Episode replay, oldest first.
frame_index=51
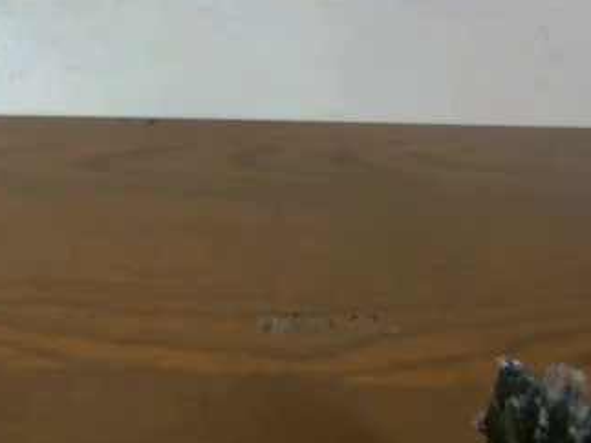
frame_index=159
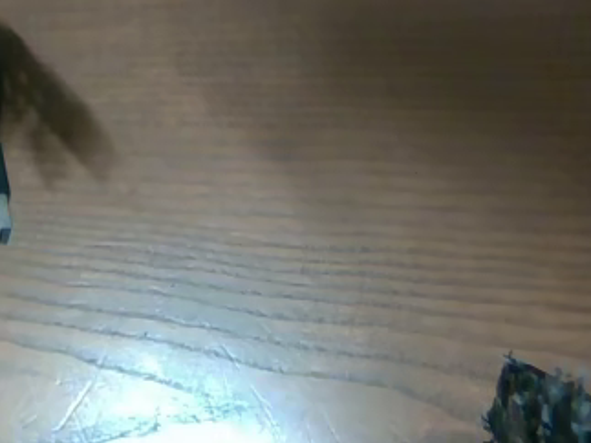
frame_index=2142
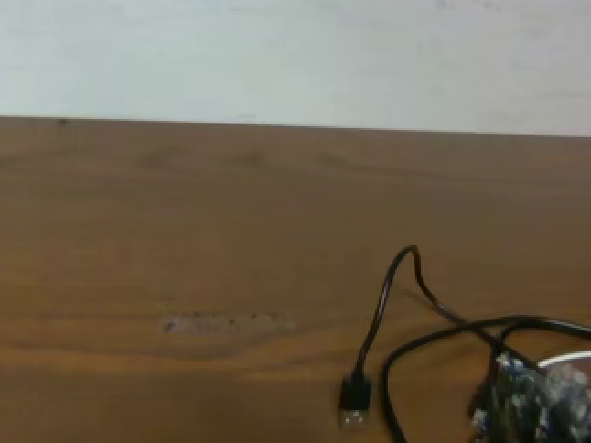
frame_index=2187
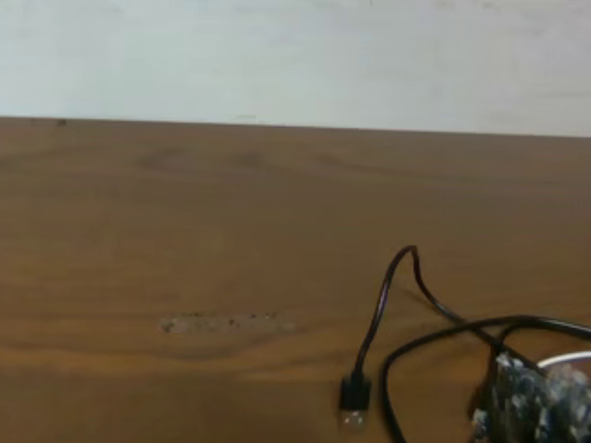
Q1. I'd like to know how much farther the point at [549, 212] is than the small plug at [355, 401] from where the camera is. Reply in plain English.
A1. Subtracting the depth of the small plug at [355, 401] from that of the point at [549, 212] gives 22.4 cm.

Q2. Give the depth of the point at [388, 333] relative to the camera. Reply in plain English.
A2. Seen from the camera, the point at [388, 333] lies at a depth of 38.2 cm.

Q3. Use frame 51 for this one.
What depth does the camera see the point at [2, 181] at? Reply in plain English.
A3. From the lens, the point at [2, 181] is about 46.4 cm away.

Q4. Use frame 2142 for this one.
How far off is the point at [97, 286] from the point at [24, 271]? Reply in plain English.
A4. Straight-line distance, the point at [24, 271] to the point at [97, 286]: 5.1 cm.

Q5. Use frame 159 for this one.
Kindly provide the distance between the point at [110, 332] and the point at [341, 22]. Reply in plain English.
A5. A straight line from the point at [110, 332] to the point at [341, 22] would be 14.5 cm long.

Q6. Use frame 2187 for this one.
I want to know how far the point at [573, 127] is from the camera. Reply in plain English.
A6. From where the picture was taken, the point at [573, 127] is about 70.4 cm away.

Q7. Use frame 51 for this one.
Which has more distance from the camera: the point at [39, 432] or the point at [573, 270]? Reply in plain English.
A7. Comparing how far the point at [573, 270] and the point at [39, 432] are from the camera, the farther is the point at [573, 270].

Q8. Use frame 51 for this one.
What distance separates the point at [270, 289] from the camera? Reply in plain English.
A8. Along the camera's viewing axis, the point at [270, 289] is 38.1 cm out.

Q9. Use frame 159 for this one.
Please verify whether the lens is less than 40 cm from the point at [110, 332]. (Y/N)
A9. Y

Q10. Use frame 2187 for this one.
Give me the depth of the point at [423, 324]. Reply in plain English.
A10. From the lens, the point at [423, 324] is about 39.5 cm away.

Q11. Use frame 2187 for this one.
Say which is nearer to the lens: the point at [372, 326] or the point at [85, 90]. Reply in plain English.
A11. The point at [372, 326] and the point at [85, 90] differ in depth, and the closer of them is the point at [372, 326].

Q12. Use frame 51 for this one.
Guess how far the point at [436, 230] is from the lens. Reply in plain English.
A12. The depth of the point at [436, 230] is 45.9 cm.

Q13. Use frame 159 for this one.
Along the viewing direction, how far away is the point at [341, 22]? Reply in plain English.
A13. The distance from the camera to the point at [341, 22] comes out to 21.9 cm.

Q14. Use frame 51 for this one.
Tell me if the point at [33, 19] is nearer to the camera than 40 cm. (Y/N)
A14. N

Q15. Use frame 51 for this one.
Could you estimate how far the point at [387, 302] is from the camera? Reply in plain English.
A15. Relative to the camera, the point at [387, 302] sits at a depth of 38.3 cm.

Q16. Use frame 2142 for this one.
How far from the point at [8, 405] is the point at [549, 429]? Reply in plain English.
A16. The distance separating the point at [549, 429] and the point at [8, 405] is roughly 27.0 cm.

